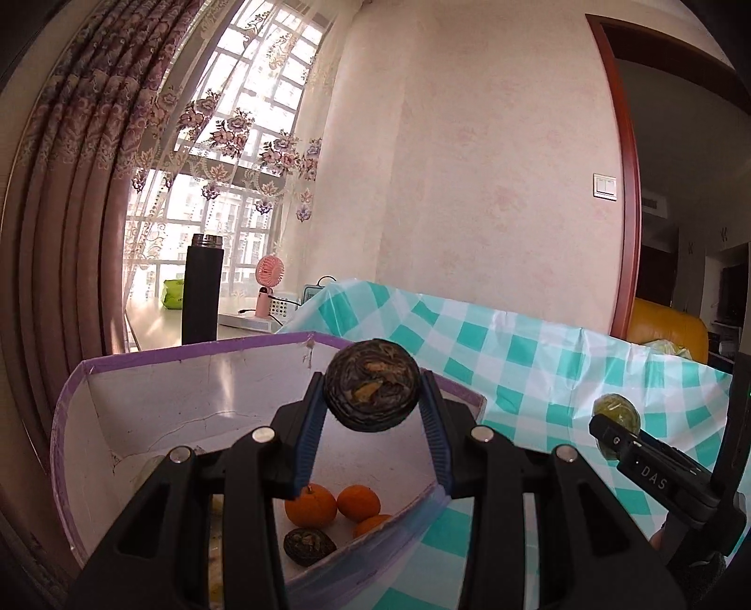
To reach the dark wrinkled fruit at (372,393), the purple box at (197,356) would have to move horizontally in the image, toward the right.
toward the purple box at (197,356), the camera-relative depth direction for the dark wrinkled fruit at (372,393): farther
